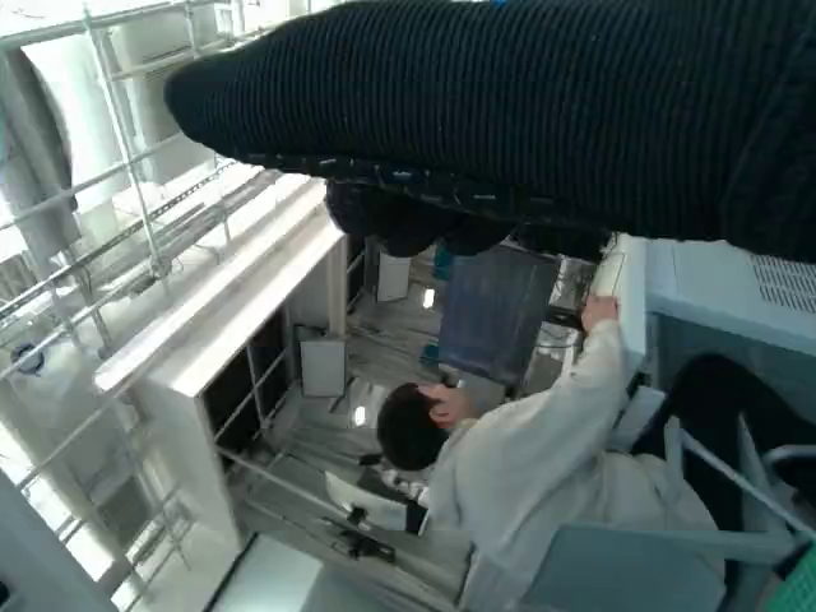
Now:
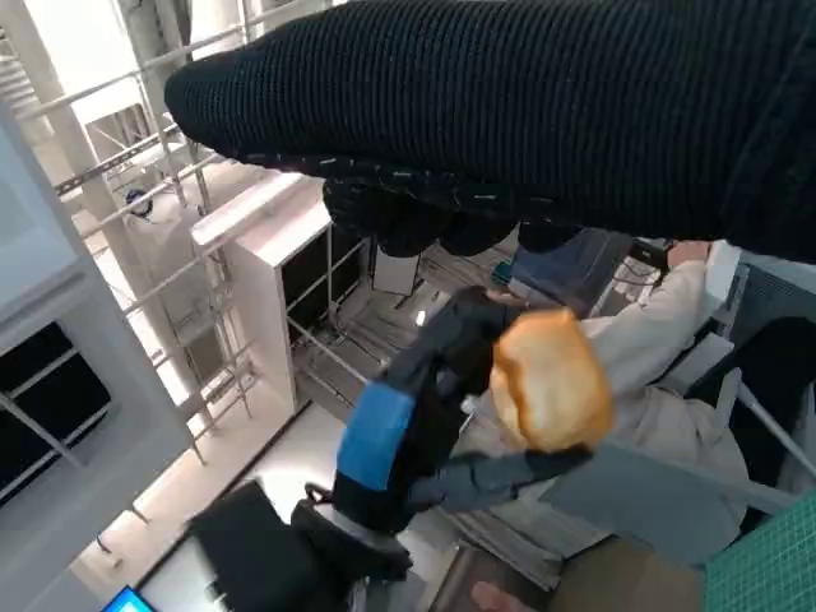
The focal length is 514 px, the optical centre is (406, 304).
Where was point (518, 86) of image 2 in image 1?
on the gripper
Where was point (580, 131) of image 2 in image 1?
on the gripper
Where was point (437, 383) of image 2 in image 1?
moved
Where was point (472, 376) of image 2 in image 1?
moved
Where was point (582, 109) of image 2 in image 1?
on the gripper
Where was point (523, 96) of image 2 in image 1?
on the gripper
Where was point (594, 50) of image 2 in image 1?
on the gripper
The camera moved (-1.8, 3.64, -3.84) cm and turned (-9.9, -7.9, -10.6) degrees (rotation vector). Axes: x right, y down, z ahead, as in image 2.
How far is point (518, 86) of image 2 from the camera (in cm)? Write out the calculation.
Match in image 1: it moves with the camera, so can't triangulate
Depth ≈ 7.1 cm
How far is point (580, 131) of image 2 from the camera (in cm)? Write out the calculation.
Match in image 1: it moves with the camera, so can't triangulate
Depth ≈ 7.1 cm
